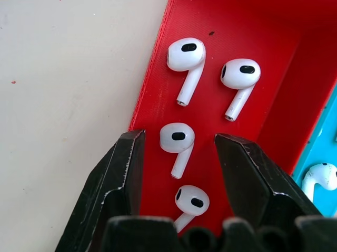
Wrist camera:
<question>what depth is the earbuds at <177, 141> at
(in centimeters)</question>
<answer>10</answer>
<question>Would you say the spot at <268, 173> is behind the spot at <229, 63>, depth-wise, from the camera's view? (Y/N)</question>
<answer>N.</answer>
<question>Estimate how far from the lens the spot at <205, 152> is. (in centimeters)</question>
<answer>12</answer>
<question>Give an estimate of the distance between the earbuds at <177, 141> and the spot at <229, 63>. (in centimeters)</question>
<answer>5</answer>
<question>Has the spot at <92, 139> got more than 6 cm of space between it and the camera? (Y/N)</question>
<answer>Y.</answer>
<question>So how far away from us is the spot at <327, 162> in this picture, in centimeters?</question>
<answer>12</answer>
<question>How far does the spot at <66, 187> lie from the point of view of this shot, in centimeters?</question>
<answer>11</answer>
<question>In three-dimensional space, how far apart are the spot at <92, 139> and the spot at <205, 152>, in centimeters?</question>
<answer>6</answer>
